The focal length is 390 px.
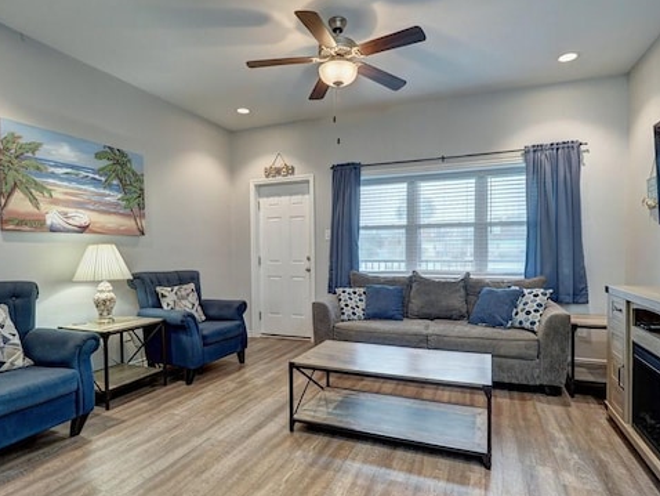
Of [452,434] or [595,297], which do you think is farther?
[595,297]

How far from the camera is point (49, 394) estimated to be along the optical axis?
2.21 metres

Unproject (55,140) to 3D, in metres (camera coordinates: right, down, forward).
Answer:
(-2.21, -0.86, 3.21)

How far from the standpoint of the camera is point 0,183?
2851 mm

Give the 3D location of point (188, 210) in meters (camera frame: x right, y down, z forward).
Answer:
(-1.64, -0.42, 4.57)

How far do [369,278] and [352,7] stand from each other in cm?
255

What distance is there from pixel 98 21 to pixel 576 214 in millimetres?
4328

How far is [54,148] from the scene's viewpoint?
10.5ft

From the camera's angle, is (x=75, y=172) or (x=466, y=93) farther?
(x=466, y=93)

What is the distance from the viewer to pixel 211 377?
140 inches

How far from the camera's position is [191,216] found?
461cm

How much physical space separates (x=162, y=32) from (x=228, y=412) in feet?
9.37

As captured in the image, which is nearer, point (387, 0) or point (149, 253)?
point (387, 0)

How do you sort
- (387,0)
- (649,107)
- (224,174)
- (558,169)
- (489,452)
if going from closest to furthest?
(489,452) → (387,0) → (649,107) → (558,169) → (224,174)

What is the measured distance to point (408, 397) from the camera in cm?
298

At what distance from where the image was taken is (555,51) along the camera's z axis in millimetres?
3260

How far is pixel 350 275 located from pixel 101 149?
2747mm

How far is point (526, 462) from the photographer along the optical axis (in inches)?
81.9

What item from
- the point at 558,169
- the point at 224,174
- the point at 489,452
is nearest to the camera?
the point at 489,452

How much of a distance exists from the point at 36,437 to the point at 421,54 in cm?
393

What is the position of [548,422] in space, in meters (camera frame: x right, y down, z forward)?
(1.48, 1.18, 2.57)

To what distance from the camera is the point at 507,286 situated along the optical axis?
12.2 feet

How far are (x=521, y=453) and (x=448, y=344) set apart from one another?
1.20 metres
